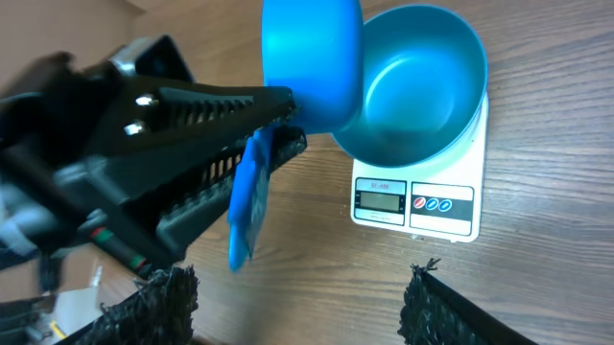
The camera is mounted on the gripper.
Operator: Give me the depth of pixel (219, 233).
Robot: 573 millimetres
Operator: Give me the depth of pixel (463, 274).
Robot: 351 millimetres
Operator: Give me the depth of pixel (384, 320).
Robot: 394 millimetres
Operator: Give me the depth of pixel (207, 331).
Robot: 562 millimetres
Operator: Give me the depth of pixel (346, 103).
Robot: 153 millimetres
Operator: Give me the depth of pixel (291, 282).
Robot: 475 millimetres
